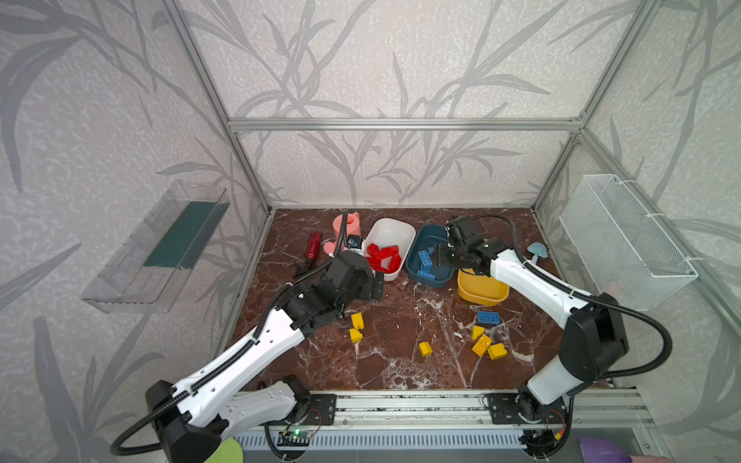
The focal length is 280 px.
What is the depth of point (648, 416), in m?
0.742
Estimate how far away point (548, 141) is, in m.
1.037
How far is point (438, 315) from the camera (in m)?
0.925
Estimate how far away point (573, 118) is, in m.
0.955
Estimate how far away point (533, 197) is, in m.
1.243
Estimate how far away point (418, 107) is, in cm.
94.3
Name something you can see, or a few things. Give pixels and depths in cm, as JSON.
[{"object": "yellow lego right long", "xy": [483, 342], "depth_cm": 85.5}, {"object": "yellow lego right small", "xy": [477, 331], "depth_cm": 86.4}, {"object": "yellow lego", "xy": [496, 351], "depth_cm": 83.0}, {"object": "yellow lego", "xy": [356, 337], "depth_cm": 85.4}, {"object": "yellow lego", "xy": [426, 350], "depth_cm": 82.8}, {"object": "blue lego", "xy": [426, 272], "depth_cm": 100.1}]
